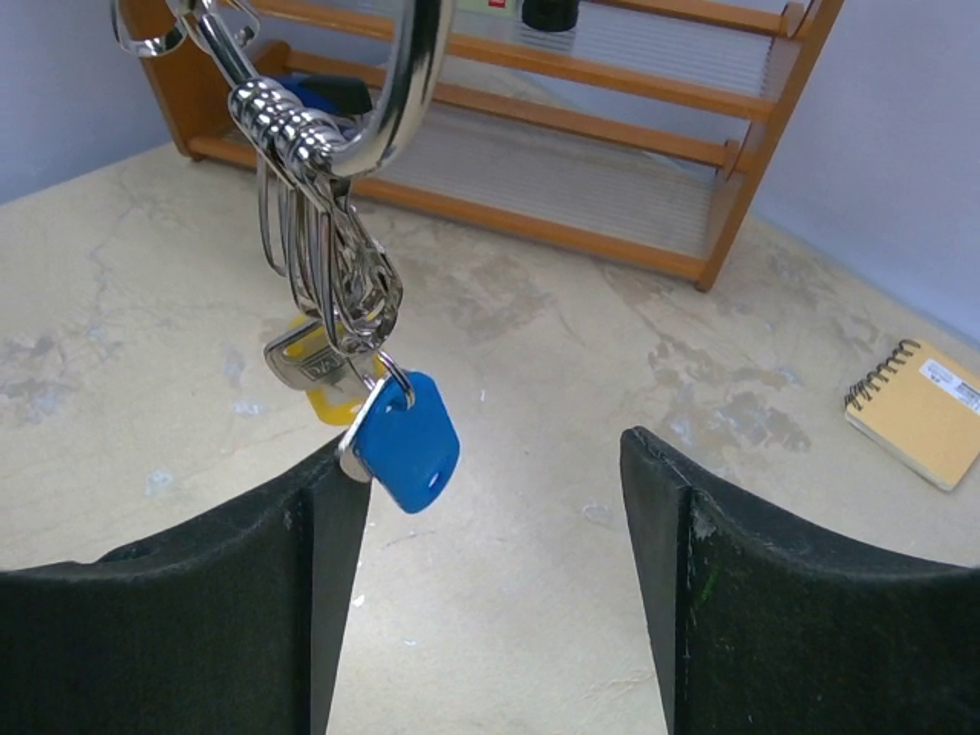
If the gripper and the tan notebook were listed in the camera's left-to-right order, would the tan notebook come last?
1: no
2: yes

2

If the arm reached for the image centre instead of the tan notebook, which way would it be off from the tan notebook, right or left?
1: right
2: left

2

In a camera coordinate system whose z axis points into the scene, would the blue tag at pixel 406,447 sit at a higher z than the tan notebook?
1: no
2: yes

1

